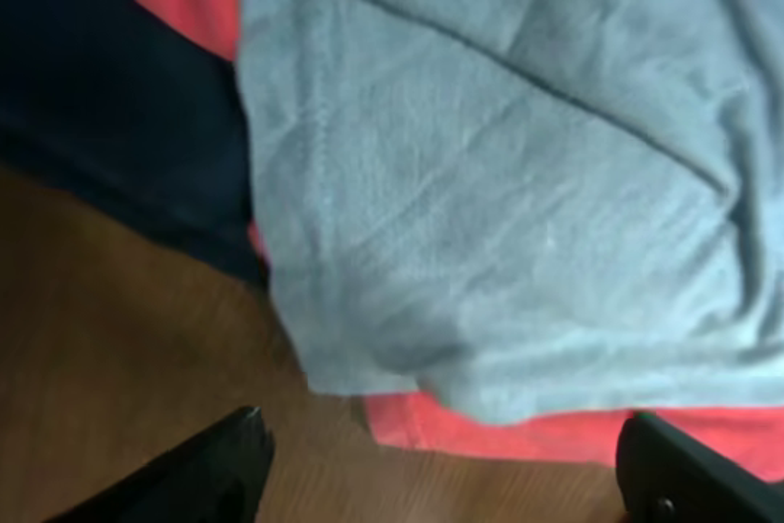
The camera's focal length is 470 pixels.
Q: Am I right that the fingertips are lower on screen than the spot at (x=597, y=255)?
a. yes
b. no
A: a
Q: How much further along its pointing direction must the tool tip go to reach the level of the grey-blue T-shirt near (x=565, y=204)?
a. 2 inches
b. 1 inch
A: a
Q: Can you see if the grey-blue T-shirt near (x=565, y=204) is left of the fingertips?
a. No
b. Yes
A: a
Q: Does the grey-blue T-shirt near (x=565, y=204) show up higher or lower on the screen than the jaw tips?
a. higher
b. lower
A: a
